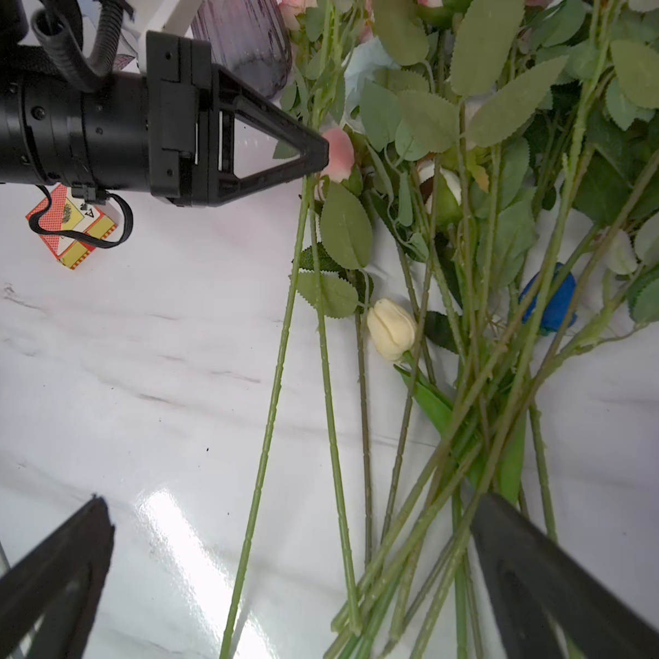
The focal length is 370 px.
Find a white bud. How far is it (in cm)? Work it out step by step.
Position in the image: (391, 323)
Edges: (368, 313), (411, 347)
Size in pixels = √((411 - 368)² + (347 - 313)²) = 55 px
True size ≈ 3.8 cm
Depth = focal length · true size / size in pixels = 370 · 3.8 / 55 = 25.6 cm
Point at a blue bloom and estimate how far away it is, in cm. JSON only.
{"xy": [552, 321], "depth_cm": 24.7}
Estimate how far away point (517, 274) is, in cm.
27.0
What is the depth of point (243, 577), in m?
0.253
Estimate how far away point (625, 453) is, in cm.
23.1
